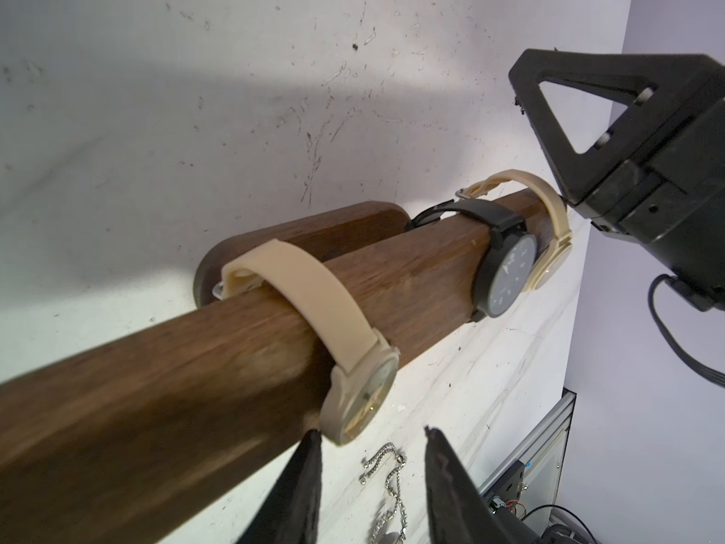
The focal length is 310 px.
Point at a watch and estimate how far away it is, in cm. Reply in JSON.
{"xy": [279, 262], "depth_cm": 8.5}
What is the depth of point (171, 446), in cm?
6.7
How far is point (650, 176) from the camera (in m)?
0.118
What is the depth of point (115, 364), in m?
0.062
